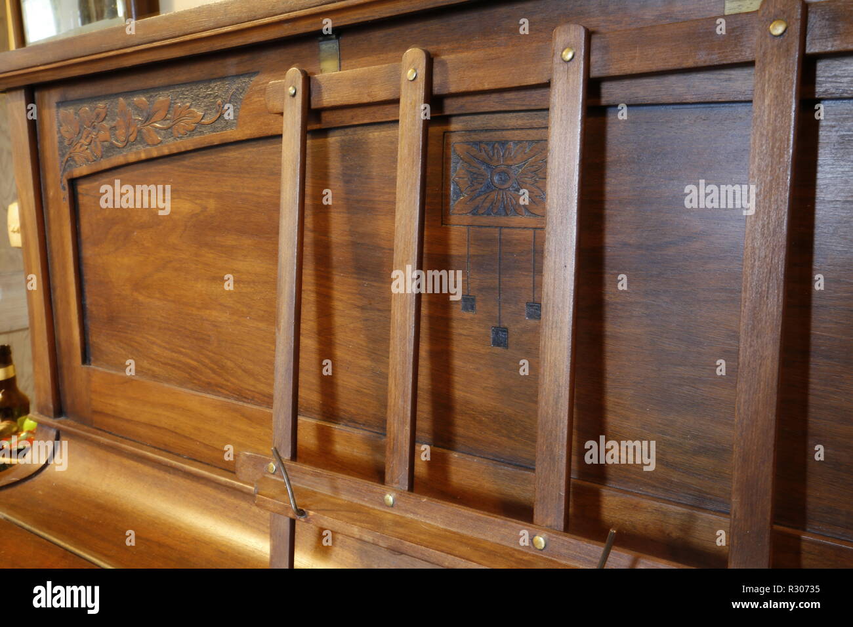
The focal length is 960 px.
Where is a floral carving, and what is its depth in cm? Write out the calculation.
Location: (127, 125)
Endpoints: (62, 138), (222, 107)
Size in pixels = sqrt((222 - 62)**2 + (138 - 107)**2) = 163 px
True size ~ 17.5 cm
Distance = focal length * true size / size in pixels = 960 * 17.5 / 163 = 103.1 cm
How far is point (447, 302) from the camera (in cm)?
81.9
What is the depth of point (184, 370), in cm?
103.2
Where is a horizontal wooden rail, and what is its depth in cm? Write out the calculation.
Location: (425, 514)
Endpoints: (237, 473), (681, 566)
Size in pixels = sqrt((681 - 237)**2 + (566 - 473)**2) = 454 px
True size ~ 35.9 cm
Distance = focal length * true size / size in pixels = 960 * 35.9 / 454 = 75.9 cm
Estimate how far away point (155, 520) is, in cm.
101.8
